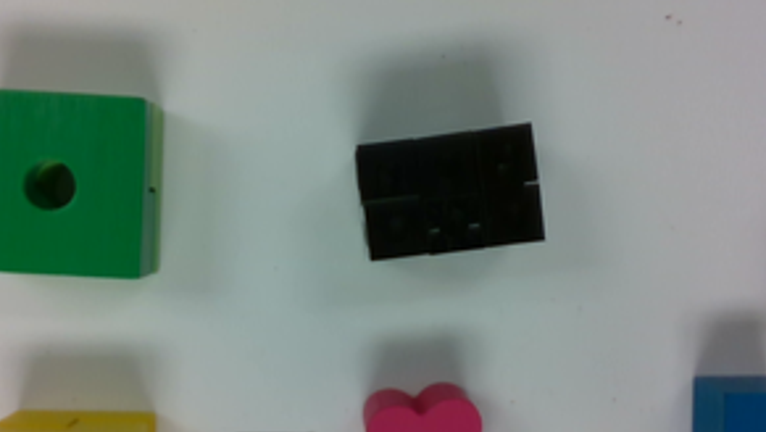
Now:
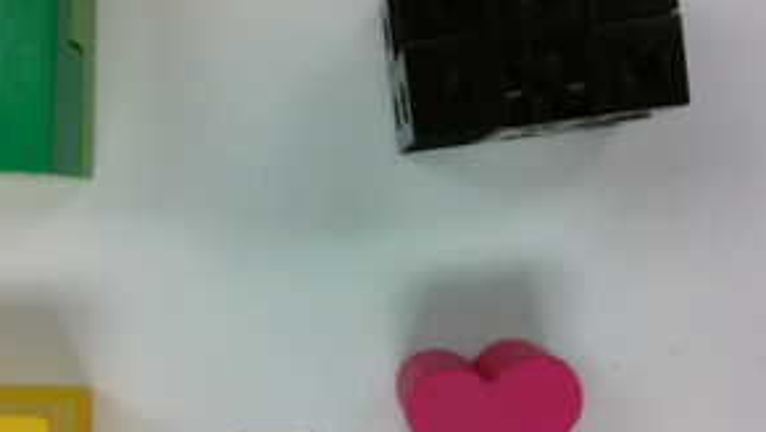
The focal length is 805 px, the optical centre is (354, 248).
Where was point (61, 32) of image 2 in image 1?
[145, 184]
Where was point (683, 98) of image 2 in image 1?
[539, 236]
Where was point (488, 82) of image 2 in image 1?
[417, 225]
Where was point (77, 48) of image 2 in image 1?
[152, 191]
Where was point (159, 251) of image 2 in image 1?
[202, 321]
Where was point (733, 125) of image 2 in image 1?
[593, 238]
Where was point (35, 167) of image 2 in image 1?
[128, 274]
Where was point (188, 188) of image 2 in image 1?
[222, 278]
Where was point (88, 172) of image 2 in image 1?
[156, 269]
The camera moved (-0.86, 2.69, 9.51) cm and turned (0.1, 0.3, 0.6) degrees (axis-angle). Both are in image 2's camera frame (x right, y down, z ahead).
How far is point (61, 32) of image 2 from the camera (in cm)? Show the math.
Match in image 1: (145, 184)
Lens distortion: small
Corrected for the turn = (145, 184) rotated by (-0.1, -0.3, -0.6) degrees = (140, 188)
Disparity in y = 188 - 32 = 156 px
Pixels from centre = 188 - 248 = -60 px
Depth = (focal length * move down - pixels from centre * move ahead) / disparity = (805 * 2.69 - (-60) * 9.51) / 156 = (2165.45 - (-570.6)) / 156 = 2736.05 / 156 = 17.5 cm
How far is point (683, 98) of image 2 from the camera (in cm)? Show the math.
Match in image 1: (539, 236)
Lens distortion: small
Corrected for the turn = (539, 236) rotated by (-0.1, -0.3, -0.6) degrees = (534, 236)
Disparity in x = 534 - 683 = -149 px
Pixels from centre = 534 - 354 = 180 px
Depth = (focal length * move right - pixels from centre * move ahead) / disparity = (805 * (-0.86) - 180 * 9.51) / (-149) = (-692.3 - 1711.8) / (-149) = -2404.1 / (-149) = 16.1 cm
